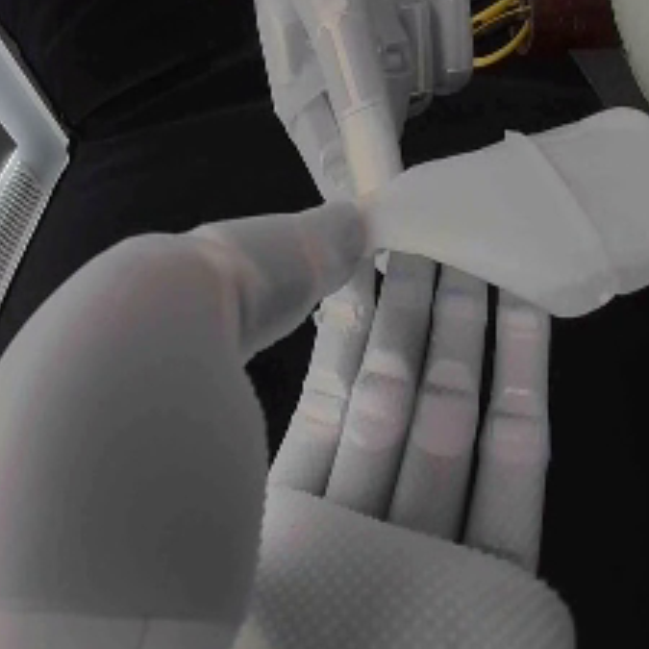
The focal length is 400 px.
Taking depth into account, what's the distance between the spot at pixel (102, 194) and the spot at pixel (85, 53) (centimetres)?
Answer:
Approx. 45.5 cm.
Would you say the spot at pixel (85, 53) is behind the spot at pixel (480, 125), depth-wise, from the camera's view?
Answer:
Yes.
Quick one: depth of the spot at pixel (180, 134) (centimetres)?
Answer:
Approx. 111.6 cm.
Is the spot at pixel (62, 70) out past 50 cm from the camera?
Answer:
Yes.
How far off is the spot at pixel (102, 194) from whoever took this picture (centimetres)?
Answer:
Approx. 112.9 cm.
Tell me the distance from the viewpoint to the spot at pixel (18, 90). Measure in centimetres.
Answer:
Approx. 107.5 cm.
